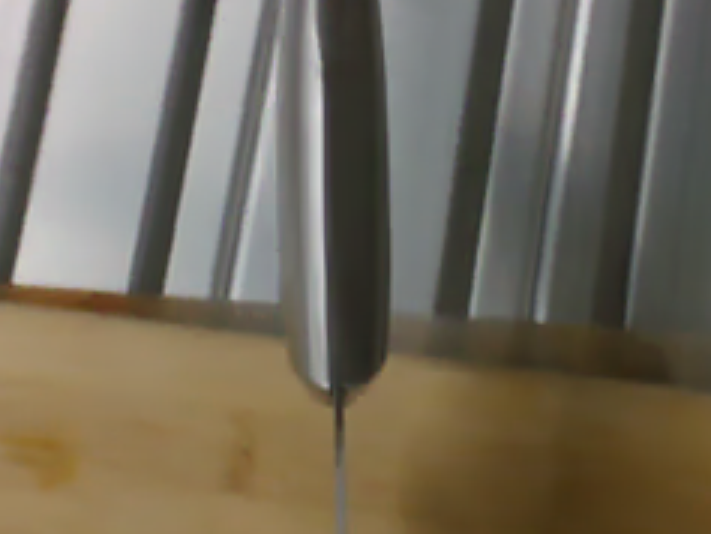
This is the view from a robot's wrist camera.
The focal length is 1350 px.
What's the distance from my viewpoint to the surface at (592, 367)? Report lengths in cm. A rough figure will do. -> 35 cm
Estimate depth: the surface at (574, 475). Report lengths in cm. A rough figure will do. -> 33 cm
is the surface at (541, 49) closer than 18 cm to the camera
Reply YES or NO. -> NO
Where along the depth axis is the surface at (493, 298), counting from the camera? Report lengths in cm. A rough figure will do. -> 35 cm
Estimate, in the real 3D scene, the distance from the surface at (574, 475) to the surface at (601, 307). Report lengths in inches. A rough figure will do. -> 2 in
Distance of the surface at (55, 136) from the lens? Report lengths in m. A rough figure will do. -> 0.37 m
